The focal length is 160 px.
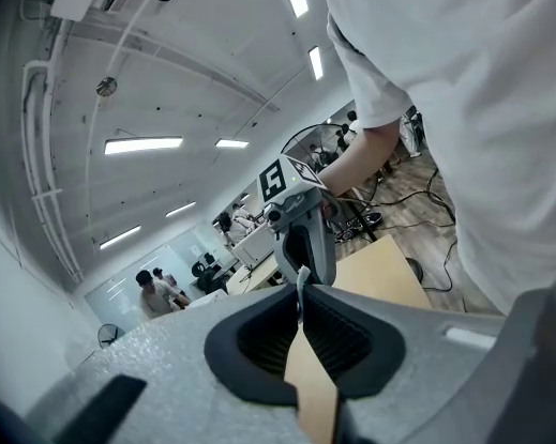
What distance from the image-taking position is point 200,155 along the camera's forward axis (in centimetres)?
466.7

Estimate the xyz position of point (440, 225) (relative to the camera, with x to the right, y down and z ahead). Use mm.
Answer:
(1636, 79, 1164)

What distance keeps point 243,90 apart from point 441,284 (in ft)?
14.41

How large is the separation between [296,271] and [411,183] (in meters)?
3.04

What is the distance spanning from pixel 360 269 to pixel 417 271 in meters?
0.99

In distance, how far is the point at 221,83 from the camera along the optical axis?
7.601ft

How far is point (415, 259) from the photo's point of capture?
1.17m

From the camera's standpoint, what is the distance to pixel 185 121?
2.95 metres

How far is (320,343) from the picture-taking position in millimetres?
88

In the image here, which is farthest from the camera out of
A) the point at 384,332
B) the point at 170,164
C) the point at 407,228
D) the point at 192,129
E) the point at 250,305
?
the point at 170,164

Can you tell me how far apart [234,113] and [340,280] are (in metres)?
4.66

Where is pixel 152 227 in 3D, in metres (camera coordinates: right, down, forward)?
(-4.235, 0.262, 4.862)

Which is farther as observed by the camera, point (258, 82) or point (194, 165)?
point (194, 165)

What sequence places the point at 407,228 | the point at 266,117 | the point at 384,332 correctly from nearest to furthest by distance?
the point at 384,332
the point at 407,228
the point at 266,117

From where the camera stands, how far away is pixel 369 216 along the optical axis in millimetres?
2171

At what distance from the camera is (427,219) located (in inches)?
53.35

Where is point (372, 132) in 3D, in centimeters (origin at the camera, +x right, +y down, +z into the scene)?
(20.1, -19.4, 27.9)

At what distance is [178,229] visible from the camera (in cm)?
539.0

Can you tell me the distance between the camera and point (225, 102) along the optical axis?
312.6 cm

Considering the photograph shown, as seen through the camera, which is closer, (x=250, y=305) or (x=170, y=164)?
(x=250, y=305)

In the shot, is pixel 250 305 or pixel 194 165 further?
pixel 194 165

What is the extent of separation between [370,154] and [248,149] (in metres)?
5.65

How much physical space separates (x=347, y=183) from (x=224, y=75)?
313.7 centimetres
